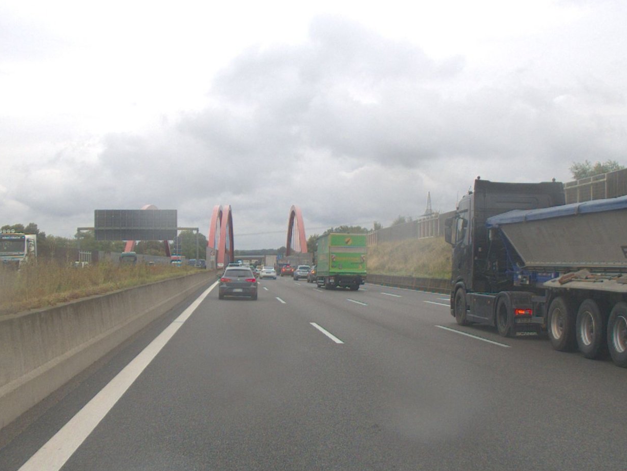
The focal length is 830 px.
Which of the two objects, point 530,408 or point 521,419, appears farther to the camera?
point 530,408

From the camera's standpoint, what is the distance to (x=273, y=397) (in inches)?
381

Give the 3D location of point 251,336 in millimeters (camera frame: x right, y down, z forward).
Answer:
(-1362, 2101, 17954)

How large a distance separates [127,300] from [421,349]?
6150 mm

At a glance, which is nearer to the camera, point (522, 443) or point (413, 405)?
point (522, 443)

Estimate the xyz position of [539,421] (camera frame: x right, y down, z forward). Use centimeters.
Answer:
(232, 183, 868)

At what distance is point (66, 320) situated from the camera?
10786mm

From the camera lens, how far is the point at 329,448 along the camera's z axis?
7.05 m

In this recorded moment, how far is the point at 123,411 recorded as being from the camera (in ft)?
28.1

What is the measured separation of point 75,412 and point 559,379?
7.15m

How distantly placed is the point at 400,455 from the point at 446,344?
35.4 feet

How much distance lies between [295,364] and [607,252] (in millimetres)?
6570

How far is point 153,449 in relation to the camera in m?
6.74

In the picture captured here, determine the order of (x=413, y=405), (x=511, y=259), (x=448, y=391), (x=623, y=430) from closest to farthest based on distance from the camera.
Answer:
(x=623, y=430) < (x=413, y=405) < (x=448, y=391) < (x=511, y=259)

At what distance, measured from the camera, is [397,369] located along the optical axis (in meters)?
12.8

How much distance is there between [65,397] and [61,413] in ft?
3.05

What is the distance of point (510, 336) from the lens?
20275mm

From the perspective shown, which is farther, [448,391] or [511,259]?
[511,259]

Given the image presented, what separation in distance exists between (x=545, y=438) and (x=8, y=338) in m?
5.20

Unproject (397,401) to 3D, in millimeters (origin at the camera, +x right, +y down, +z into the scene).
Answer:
(969, 1829, 9607)

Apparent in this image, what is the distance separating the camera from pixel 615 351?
572 inches

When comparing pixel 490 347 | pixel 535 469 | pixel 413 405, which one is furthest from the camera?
pixel 490 347

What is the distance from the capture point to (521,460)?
6801mm
